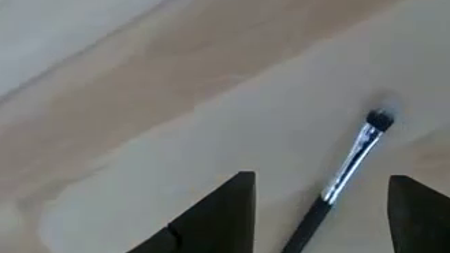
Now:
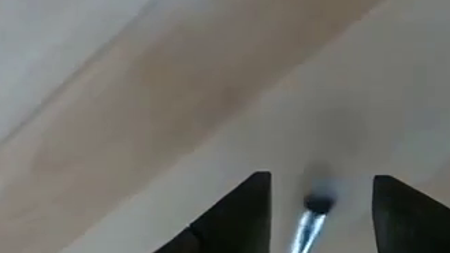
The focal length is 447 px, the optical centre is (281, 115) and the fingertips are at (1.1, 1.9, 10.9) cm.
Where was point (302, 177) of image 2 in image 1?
[364, 100]
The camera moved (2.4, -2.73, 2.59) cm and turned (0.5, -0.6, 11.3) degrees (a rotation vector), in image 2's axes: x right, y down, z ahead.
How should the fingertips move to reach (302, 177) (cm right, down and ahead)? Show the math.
Match in image 1: (364, 100)
Lens distortion: small
With the camera's turn undone = (364, 100) rotated by (-0.5, 0.6, -11.3) degrees = (365, 87)
Parallax in y = 87 - 177 = -90 px
Pixels from centre = 87 - 115 = -28 px
Depth = (focal length * move down - pixels from centre * move ahead) / parallax = (447 * (-2.73) - (-28) * 2.59) / (-90) = (-1220.31 - (-72.52)) / (-90) = -1147.79 / (-90) = 12.8 cm
Right of the camera = (x - centre x) * depth / focal length = (302 - 281) * 12.8 / 447 = 0.6 cm
Down from the camera = (y - centre y) * depth / focal length = (177 - 115) * 12.8 / 447 = 1.8 cm
Offset = (right, down, depth) - fingertips = (0.6, 1.8, 12.8) - (1.1, 1.9, 10.9) = (-0.5, -0.1, 1.9) cm
If I closed now, would that point be between the fingertips? no
